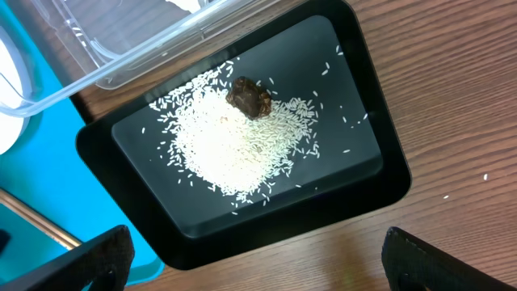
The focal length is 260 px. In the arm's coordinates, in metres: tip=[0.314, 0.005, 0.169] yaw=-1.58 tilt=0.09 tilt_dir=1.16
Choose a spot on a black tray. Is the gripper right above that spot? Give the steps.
Black tray: pixel (356, 181)
Going straight down, the gripper lands at: (271, 112)
Gap right in the image ≈ 0.092 m
Gap up in the image ≈ -0.072 m
Image right, in the arm's axes = (cos(yaw), sin(yaw)) = (cos(-1.58), sin(-1.58)) = (-0.009, -1.000)
Image up, in the arm's axes = (-sin(yaw), cos(yaw)) = (1.000, -0.009)
Move = gap right × image right + gap up × image up = 0.092 × (-0.009, -1.000) + (-0.072) × (1.000, -0.009) = (-0.073, -0.091) m
Goal = tip + move = (0.314, 0.005) + (-0.073, -0.091) = (0.241, -0.086) m
Length of the move = √((-0.073)² + (-0.091)²) = 0.117 m
Lined up (within 0.02 m)? 0.117 ≥ 0.02, so no
